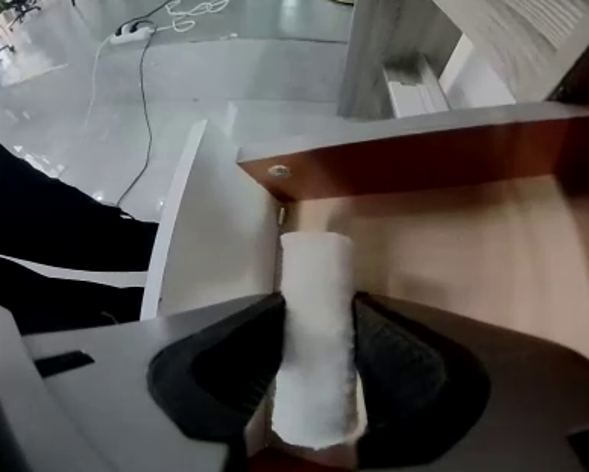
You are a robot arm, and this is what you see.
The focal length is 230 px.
[request] Which one is deeper in the image, the point at [219, 67] or the point at [292, 243]?
[reply] the point at [219, 67]
[request] Measure how far the point at [448, 223] and the point at [219, 67] are from each other. No need to be exact. Say it as you would aloud.
[reply] ninety-six centimetres
[request] Give me the range from the camera to the point at [506, 185]. No need to be exact. Say it as you would aloud.
[reply] eleven centimetres
[request] Determine whether the point at [331, 393] or the point at [114, 93] is closer to the camera.
[reply] the point at [331, 393]
[request] How far does the camera sit from the point at [448, 223]? No need to be exact. Say it as you would aloud.
[reply] twelve centimetres
[request] How far does the point at [413, 217] lie from the point of view of this shot? No need to be exact. Say it as you would aloud.
[reply] thirteen centimetres
